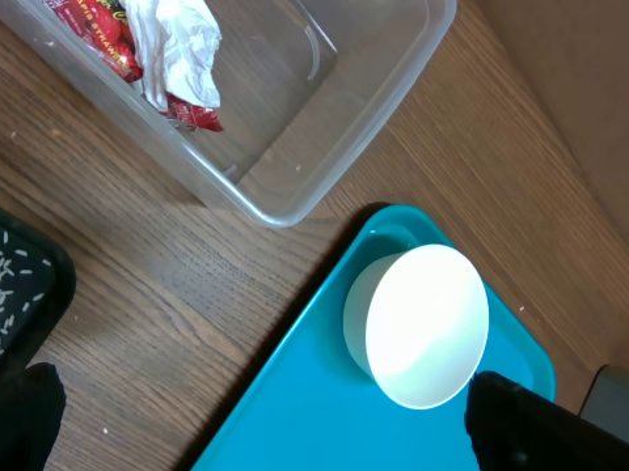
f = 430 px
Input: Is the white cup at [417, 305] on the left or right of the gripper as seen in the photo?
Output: Right.
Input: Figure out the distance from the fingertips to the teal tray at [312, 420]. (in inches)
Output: 10.0 in.
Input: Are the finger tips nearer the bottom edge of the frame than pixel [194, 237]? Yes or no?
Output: Yes.
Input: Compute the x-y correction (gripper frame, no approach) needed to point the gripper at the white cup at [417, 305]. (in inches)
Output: Right 4.8 in, down 5.1 in.
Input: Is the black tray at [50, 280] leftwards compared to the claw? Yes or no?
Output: Yes.
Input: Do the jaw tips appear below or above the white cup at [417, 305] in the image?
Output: Below.
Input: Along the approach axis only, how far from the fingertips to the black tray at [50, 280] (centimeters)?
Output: 13.4 cm.
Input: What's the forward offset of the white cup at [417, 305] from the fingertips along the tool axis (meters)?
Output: 0.214 m.
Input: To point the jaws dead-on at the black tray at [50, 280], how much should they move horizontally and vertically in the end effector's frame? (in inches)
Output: Left 4.8 in, down 2.2 in.
